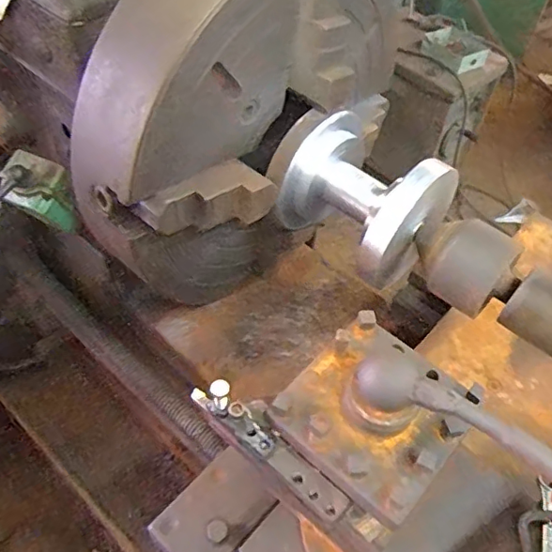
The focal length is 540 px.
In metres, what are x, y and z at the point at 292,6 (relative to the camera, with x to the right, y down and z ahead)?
(0.017, -0.274, 0.547)

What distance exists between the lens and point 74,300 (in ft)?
3.517

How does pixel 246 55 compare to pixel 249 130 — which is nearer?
pixel 246 55

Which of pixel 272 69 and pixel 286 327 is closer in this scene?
pixel 272 69

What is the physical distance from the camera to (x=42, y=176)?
706mm

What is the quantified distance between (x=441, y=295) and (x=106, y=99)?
1.311 feet

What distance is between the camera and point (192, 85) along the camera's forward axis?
53.3 cm

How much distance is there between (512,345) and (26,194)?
66.4 centimetres

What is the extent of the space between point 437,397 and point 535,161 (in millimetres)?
2084

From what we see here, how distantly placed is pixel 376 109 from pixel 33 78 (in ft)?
1.539

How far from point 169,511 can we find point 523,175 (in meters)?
2.066

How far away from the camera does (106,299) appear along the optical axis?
1057mm

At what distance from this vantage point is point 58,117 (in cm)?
77.3

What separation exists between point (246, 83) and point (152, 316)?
0.596 m

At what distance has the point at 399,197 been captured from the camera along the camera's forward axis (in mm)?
574

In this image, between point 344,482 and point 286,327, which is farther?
point 286,327

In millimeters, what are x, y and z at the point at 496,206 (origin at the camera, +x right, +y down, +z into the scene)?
(932, -296, 2252)

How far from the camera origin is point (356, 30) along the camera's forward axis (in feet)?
2.224

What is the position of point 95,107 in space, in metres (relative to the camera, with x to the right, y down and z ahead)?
(-0.179, -0.167, 0.544)

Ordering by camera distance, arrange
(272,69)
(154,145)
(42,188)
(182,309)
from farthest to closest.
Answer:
(182,309) → (42,188) → (272,69) → (154,145)

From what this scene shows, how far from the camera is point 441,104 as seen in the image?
172.9 centimetres

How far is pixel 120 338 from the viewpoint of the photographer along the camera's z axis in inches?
43.64

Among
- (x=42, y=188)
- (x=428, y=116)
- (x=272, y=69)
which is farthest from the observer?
(x=428, y=116)
